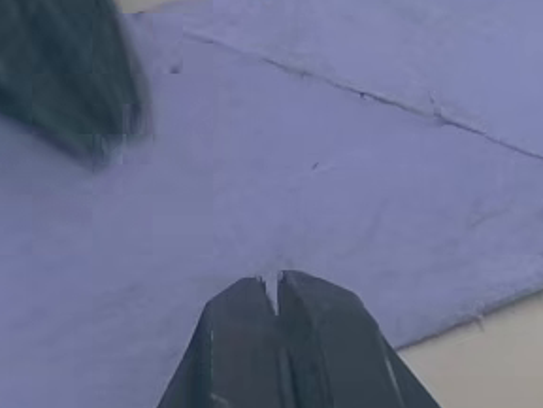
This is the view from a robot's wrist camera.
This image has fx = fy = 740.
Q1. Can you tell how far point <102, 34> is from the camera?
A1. ~11.7 cm

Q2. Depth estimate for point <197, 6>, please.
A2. ~13.9 cm

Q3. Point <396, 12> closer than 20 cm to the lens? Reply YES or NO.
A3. YES

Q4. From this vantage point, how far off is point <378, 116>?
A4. ~12.0 cm

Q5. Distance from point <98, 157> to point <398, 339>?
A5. ~5.3 cm

